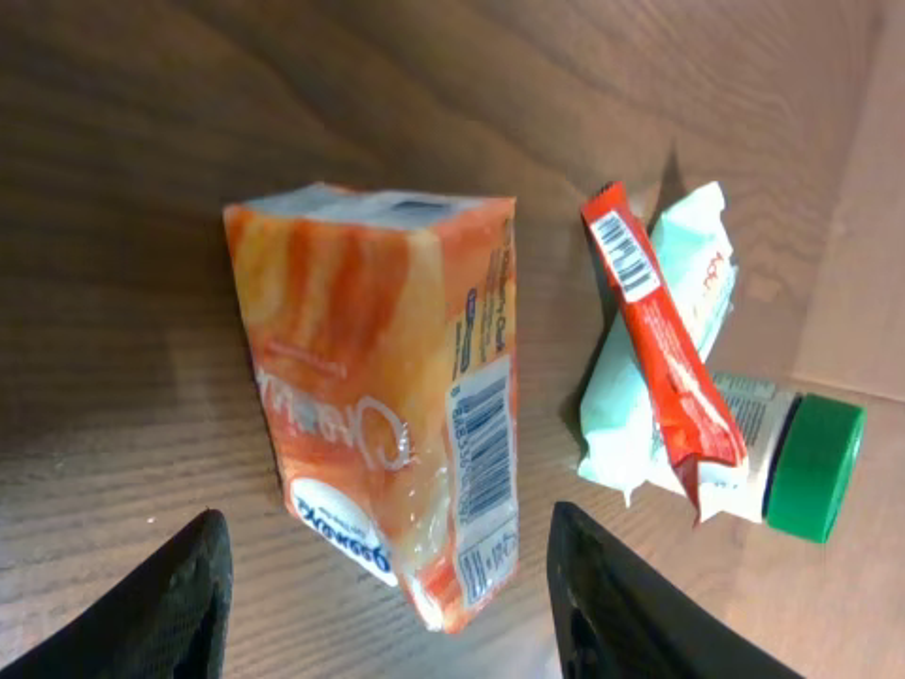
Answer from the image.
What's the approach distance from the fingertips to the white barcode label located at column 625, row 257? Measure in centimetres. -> The white barcode label located at column 625, row 257: 14.5 cm.
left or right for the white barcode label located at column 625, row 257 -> From what I can see, right.
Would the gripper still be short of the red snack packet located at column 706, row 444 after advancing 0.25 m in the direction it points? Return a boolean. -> False
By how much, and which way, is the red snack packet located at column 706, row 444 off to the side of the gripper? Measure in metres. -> Maybe 0.131 m right.
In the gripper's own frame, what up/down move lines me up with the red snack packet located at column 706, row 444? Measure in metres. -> Go 0.071 m down.
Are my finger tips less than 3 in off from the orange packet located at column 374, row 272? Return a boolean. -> True
